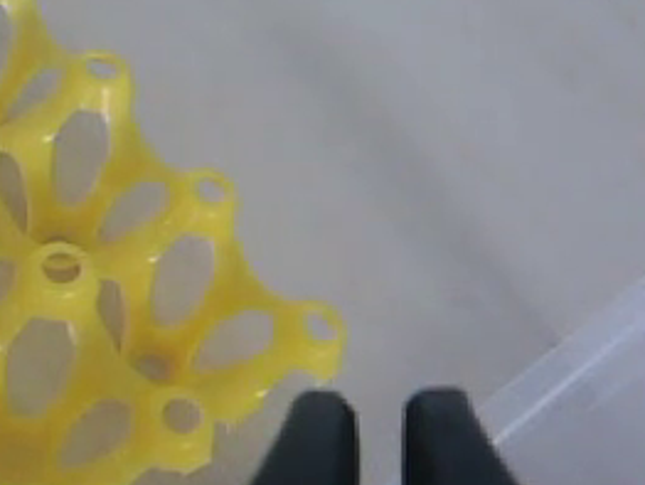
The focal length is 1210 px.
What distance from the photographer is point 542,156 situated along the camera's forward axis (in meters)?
0.454

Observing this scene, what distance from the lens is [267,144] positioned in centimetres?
42.2

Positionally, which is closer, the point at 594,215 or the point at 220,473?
the point at 220,473

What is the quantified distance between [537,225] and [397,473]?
0.114m

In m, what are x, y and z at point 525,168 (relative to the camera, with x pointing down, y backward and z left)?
(-0.027, -0.448, -0.076)

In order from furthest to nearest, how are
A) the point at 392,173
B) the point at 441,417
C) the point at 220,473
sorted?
the point at 392,173 → the point at 220,473 → the point at 441,417

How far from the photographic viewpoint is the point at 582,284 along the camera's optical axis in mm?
425

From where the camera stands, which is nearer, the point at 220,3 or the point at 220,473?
the point at 220,473

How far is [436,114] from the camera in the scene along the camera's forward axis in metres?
0.451

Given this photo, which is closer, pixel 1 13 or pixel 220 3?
pixel 1 13

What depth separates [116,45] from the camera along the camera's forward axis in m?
0.428

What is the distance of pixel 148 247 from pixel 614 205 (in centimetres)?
18.8

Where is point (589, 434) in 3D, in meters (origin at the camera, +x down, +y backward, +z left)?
(0.062, -0.394, -0.086)

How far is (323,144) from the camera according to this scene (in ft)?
1.408

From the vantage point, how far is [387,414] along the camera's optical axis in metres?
0.378

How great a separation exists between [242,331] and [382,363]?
50 mm

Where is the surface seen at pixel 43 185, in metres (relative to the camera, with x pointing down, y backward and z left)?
(-0.017, -0.368, 0.083)

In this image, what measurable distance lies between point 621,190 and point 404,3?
11.4cm

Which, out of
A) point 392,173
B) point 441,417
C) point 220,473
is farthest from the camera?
point 392,173

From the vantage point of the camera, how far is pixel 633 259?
43.8 centimetres

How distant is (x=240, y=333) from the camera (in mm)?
364

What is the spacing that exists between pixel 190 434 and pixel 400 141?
164 mm

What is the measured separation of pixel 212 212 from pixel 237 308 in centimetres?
3.0
